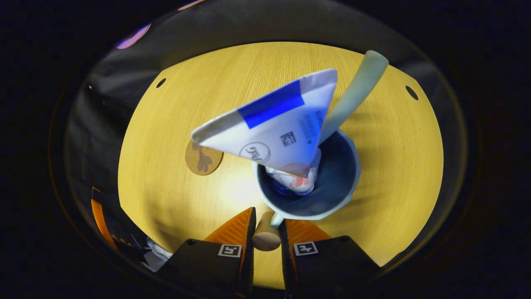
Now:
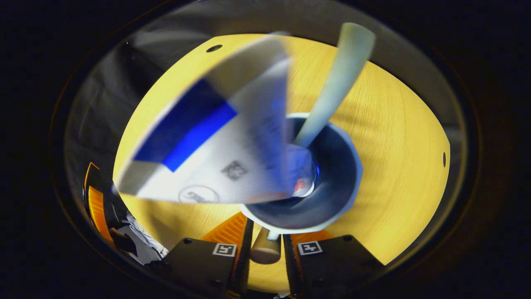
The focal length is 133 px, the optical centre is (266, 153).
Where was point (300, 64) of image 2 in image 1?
[204, 74]
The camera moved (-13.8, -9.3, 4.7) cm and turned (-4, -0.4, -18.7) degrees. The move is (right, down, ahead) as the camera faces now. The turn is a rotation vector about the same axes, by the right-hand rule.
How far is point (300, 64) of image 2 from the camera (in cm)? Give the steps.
In image 1: (204, 74)
Lens distortion: too large to triangulate
Estimated depth ≈ 19.8 cm
